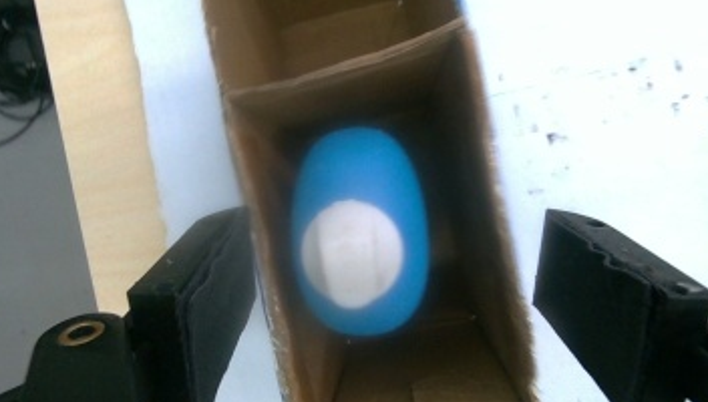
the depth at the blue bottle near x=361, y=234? 13.9 cm or so.
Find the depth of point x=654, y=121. It's roughly 31.6 cm from the lens.
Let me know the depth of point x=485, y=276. 20.5 cm, roughly.
